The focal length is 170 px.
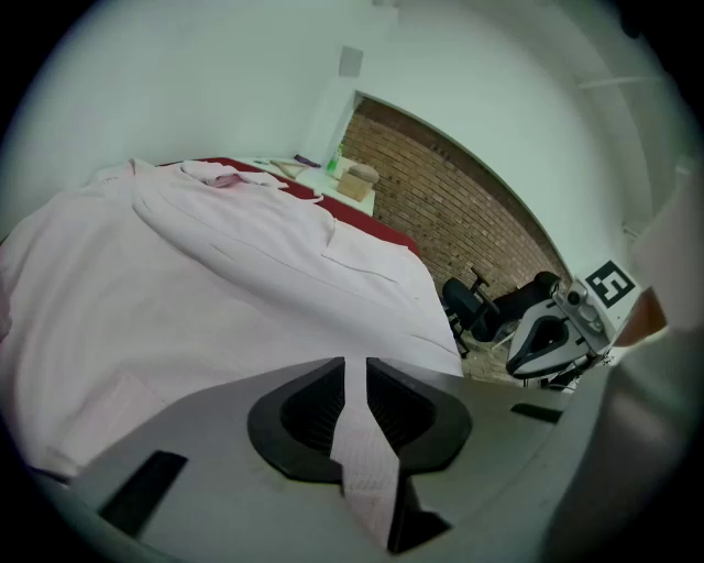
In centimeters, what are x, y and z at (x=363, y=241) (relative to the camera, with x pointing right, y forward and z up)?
(1.3, 30.7, 7.1)

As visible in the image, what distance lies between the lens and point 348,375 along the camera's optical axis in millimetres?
121

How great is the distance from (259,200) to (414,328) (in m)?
0.33

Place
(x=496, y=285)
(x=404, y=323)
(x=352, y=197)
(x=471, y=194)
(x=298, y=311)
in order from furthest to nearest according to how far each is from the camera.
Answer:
(x=496, y=285), (x=471, y=194), (x=352, y=197), (x=404, y=323), (x=298, y=311)

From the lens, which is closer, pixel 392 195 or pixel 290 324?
pixel 290 324

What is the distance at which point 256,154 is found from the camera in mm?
605

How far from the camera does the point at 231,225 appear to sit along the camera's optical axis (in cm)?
18.5

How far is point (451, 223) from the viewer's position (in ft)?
4.50

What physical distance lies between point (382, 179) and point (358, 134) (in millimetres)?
423

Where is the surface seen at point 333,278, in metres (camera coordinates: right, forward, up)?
(-0.028, 0.201, 0.000)

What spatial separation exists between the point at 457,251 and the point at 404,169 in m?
0.92

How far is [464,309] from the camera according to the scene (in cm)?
108.2

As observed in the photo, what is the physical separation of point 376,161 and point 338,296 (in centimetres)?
141.7

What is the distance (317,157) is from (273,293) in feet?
4.27

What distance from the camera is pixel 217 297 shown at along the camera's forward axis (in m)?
0.11

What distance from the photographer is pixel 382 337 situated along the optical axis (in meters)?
0.17

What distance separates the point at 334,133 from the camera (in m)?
0.98

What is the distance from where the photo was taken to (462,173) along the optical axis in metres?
1.13

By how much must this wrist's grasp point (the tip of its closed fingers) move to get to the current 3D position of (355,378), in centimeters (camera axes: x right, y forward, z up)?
(-0.8, 1.1, -2.6)

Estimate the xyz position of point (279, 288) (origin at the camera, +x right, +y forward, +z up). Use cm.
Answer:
(-7.4, 15.2, -0.9)

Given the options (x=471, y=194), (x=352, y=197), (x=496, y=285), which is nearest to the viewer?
(x=352, y=197)

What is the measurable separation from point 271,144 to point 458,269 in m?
1.89

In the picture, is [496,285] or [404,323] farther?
[496,285]

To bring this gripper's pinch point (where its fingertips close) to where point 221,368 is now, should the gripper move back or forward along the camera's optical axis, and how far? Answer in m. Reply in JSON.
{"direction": "back", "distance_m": 0.028}

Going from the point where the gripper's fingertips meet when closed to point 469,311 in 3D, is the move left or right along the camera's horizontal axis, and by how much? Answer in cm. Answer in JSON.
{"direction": "right", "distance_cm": 80.6}

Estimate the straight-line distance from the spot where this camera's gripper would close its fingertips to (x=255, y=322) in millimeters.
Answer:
89

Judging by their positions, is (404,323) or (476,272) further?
(476,272)
